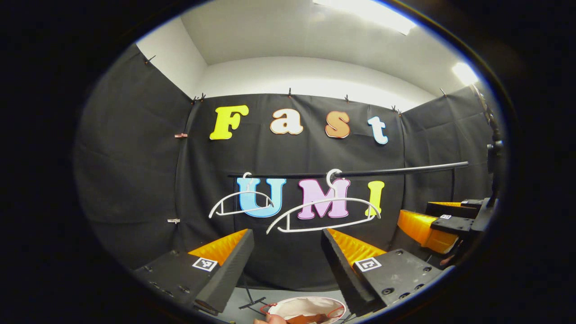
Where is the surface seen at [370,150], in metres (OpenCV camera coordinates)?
(0.606, -0.120, 0.919)

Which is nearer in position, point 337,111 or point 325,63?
point 337,111

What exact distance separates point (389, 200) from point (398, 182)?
173mm

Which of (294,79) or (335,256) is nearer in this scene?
(335,256)

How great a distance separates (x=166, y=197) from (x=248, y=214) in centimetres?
60.0

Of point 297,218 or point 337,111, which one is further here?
point 337,111

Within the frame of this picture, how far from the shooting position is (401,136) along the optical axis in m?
0.91

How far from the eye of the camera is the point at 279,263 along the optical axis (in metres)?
0.77

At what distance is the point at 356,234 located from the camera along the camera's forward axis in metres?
0.81

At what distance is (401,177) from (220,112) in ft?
5.11

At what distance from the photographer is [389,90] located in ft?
4.19

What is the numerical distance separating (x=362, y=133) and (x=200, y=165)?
1202 mm

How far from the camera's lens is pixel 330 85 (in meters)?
1.35

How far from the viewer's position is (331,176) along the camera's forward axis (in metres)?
0.38

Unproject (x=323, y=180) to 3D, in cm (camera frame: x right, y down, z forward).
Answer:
(22.5, 11.3, 86.5)

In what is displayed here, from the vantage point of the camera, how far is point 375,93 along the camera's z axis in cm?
127.7

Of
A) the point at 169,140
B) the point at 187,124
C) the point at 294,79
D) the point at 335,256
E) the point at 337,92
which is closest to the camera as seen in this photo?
the point at 335,256

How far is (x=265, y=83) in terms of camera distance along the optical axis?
4.550ft

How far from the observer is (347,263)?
72 mm

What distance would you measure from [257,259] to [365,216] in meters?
0.82

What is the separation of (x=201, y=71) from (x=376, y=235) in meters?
3.11

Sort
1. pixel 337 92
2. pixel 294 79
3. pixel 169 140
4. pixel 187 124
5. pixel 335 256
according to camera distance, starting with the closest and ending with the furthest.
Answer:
pixel 335 256, pixel 169 140, pixel 187 124, pixel 337 92, pixel 294 79

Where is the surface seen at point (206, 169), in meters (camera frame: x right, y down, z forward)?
(-0.559, 0.041, 0.889)
